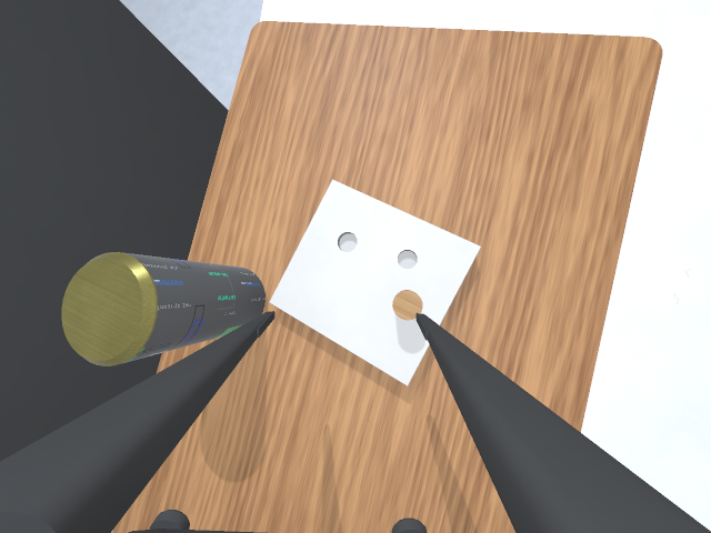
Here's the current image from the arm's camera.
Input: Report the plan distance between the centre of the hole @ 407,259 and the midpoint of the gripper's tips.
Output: ~55 millimetres
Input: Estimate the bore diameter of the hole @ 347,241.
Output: ~18 millimetres
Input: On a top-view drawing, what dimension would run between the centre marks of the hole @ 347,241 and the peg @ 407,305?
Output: ~74 millimetres
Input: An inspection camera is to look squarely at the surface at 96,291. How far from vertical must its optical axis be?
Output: ~0°
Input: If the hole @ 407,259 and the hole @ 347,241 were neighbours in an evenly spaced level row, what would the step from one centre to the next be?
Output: ~55 millimetres
